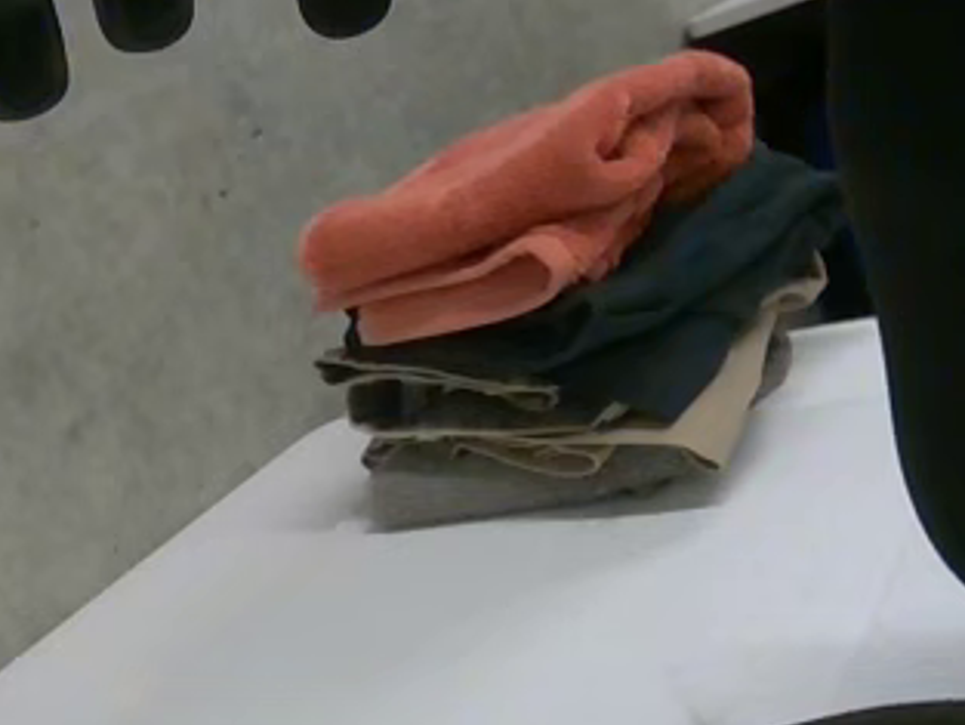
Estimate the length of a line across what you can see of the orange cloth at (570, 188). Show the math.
Actual size ≈ 25.4 cm
Opposite edges: (321, 308), (749, 102)
Size in pixels = √((749 − 321)² + (308 − 102)²) = 475 px
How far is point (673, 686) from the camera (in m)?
0.462
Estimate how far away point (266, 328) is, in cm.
100.8
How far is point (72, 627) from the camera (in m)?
0.800
